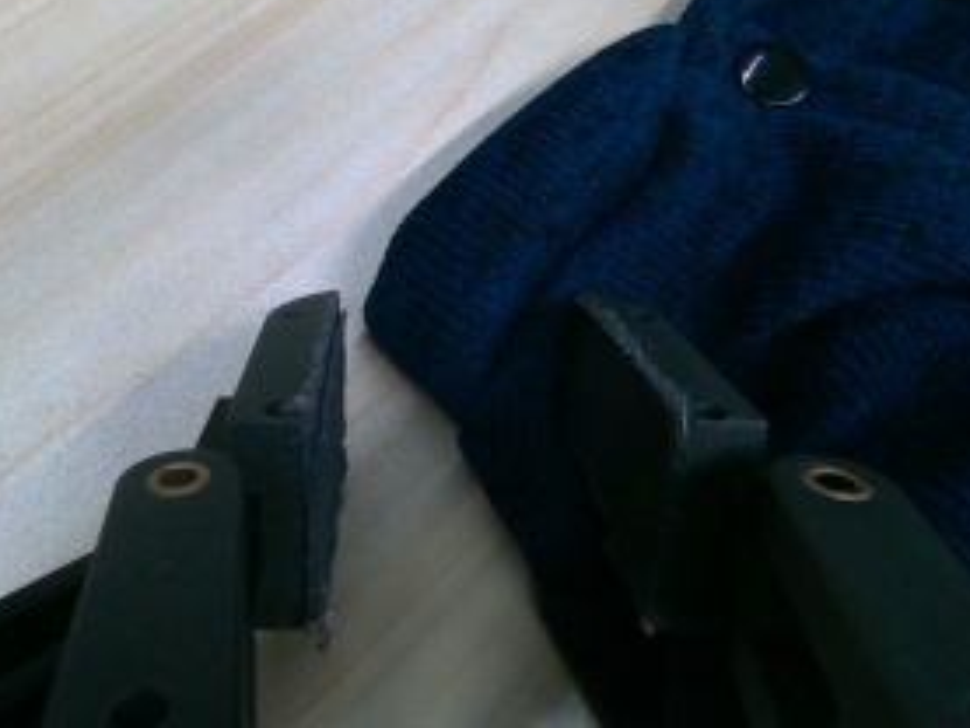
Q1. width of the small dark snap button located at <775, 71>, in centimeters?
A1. It measures about 1.1 centimeters.

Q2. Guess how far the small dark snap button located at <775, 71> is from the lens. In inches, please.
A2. I'd say 4.6 inches.

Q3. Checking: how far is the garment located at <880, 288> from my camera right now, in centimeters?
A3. 9.2 centimeters from the camera.

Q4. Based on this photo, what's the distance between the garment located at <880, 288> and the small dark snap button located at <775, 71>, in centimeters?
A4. About 4.1 centimeters, straight-line.

